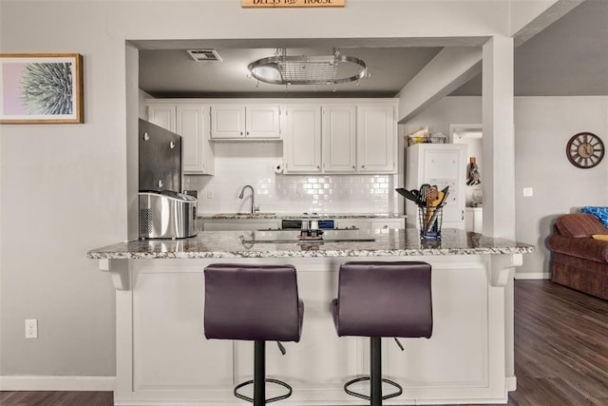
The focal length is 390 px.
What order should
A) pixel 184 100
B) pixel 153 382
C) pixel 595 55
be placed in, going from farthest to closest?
pixel 184 100 > pixel 595 55 > pixel 153 382

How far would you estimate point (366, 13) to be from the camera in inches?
92.5

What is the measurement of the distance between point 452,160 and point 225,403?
3.65 metres

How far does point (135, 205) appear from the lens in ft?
7.96

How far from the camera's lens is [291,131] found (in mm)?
4910

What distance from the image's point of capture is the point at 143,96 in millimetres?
4910

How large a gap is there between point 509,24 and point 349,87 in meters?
2.56

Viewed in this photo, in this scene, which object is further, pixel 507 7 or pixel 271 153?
pixel 271 153

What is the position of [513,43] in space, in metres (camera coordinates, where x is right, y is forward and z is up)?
(1.28, 2.37, 0.97)

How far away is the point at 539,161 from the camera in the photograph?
557cm

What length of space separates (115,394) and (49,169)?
1400mm

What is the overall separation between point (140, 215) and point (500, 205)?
2.22 m

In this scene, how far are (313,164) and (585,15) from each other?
9.79 ft

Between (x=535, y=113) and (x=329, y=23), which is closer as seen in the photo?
(x=329, y=23)

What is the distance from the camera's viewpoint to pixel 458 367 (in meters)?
2.28

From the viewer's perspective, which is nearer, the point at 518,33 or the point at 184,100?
the point at 518,33

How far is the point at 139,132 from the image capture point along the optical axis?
248 cm

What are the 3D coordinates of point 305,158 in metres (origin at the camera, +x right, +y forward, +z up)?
(0.02, 4.94, 0.57)

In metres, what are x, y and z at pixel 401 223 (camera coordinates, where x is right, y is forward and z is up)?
(1.20, 4.77, -0.26)

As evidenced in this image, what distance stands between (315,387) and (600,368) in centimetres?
209

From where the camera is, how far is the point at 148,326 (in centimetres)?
224

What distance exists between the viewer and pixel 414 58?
3.75 meters

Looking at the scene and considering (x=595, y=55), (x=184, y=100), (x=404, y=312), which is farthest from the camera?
(x=184, y=100)
